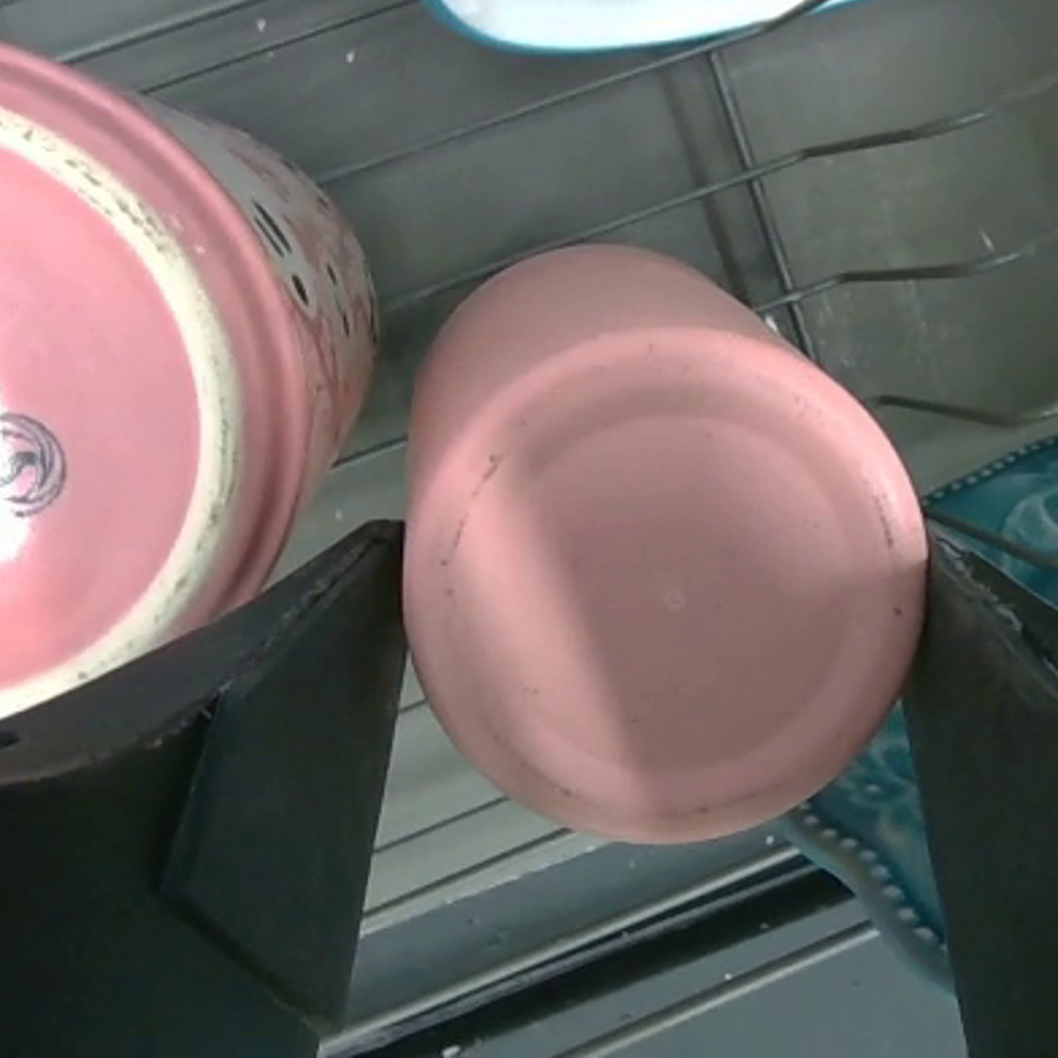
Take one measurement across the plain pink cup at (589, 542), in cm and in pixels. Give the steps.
Real size ≈ 6.0 cm
Opposite edges: (407, 537), (926, 552)
Size in the image = √((926 - 407)² + (552 - 537)²) = 519 px
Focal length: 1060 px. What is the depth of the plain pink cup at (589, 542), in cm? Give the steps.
Depth = focal length · real size / size in the image = 1060 · 6.0 / 519 = 12.3 cm
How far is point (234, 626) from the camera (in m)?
0.10
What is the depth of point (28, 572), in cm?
12.1
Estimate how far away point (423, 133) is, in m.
0.25
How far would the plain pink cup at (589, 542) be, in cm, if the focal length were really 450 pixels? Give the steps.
Depth = focal length · real size / size in the image = 450 · 6.0 / 519 = 5.2 cm
